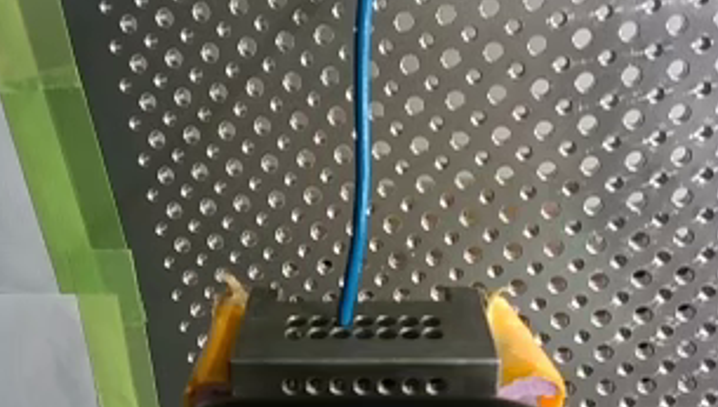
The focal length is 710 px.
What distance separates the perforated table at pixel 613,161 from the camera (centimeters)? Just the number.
34.1
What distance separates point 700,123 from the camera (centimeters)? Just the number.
33.1
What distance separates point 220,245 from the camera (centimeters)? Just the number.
39.3
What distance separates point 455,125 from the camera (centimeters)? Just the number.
35.0
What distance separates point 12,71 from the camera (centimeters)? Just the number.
38.4
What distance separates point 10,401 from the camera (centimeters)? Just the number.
45.6
